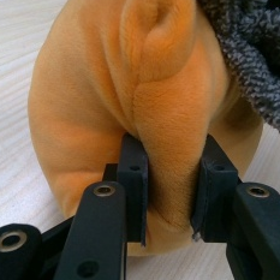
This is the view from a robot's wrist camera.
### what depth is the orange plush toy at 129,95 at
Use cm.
Somewhere near 7.8 cm.

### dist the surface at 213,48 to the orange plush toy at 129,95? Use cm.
Approximately 2.8 cm.

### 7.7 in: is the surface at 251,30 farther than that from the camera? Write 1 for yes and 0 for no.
0

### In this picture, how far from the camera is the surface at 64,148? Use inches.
The depth is 3.9 in.

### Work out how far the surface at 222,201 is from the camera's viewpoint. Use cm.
Estimated at 7.6 cm.

